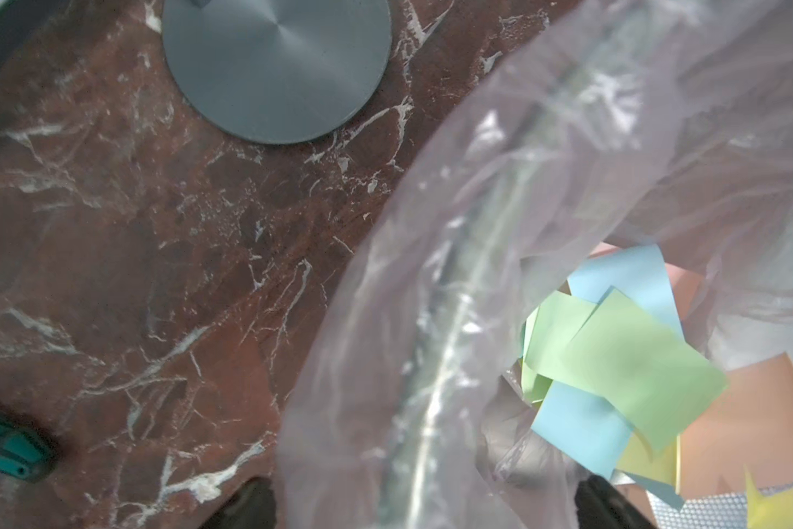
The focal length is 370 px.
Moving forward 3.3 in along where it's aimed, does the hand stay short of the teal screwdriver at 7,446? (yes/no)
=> Yes.
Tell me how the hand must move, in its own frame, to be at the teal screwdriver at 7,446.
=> 12 in left / 5 in down / 5 in forward.
